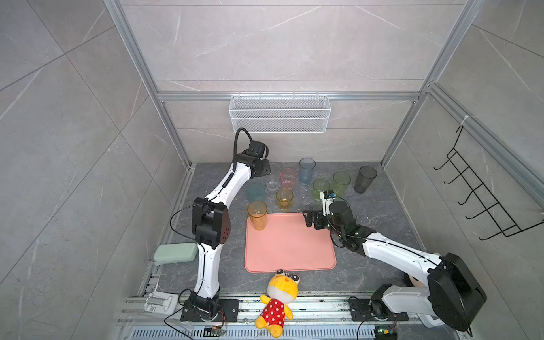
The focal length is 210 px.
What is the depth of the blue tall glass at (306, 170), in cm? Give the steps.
True size ≈ 15.3 cm
Opposite edges: (303, 184), (308, 157)
Apparent size = √((308 − 303)² + (184 − 157)²) = 27 px
Depth = focal length × true size ÷ apparent size = 210 × 15.3 ÷ 27 = 119.0 cm
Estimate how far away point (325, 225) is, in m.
0.750
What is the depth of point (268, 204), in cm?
105.5
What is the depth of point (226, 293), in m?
0.809
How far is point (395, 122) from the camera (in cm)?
106.6
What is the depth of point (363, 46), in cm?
80.2
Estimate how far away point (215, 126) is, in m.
1.071
